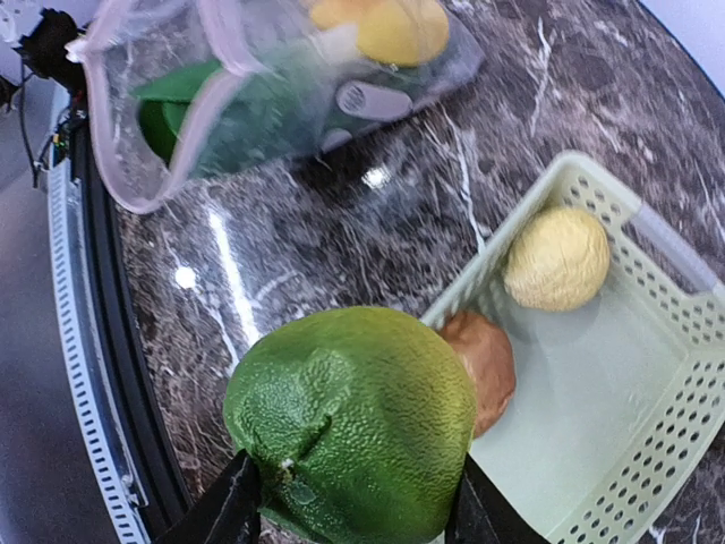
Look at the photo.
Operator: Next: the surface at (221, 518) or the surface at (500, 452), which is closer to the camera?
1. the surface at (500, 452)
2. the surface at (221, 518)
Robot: 2. the surface at (221, 518)
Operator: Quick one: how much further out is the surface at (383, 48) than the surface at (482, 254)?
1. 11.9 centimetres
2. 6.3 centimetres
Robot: 2. 6.3 centimetres
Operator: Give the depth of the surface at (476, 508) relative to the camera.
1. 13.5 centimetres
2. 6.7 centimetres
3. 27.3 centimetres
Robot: 2. 6.7 centimetres
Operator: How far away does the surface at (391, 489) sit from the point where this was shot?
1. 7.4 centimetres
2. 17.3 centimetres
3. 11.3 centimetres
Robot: 1. 7.4 centimetres
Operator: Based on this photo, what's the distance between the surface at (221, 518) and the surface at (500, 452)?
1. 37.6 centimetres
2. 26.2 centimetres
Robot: 2. 26.2 centimetres
